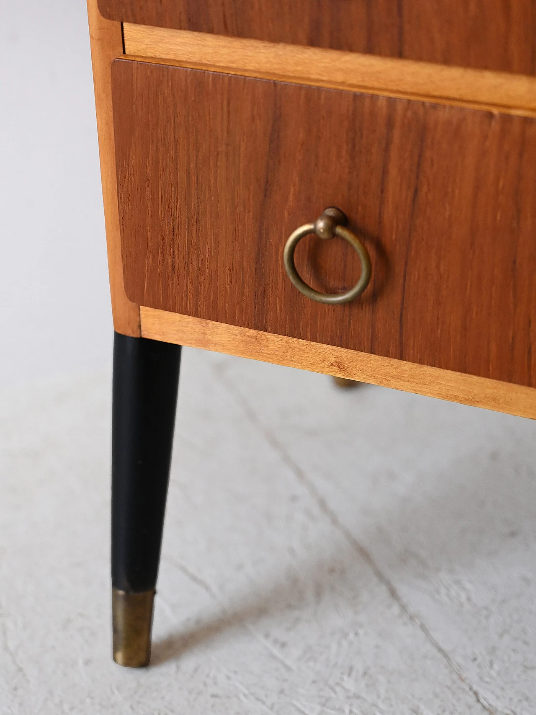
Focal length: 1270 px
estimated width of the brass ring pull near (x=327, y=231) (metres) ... 0.039
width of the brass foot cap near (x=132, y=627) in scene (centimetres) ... 2.2
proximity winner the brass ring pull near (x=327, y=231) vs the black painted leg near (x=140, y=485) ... brass ring pull
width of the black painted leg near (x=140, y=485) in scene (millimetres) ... 29
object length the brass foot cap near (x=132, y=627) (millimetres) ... 41
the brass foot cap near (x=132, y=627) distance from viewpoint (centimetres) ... 71.6
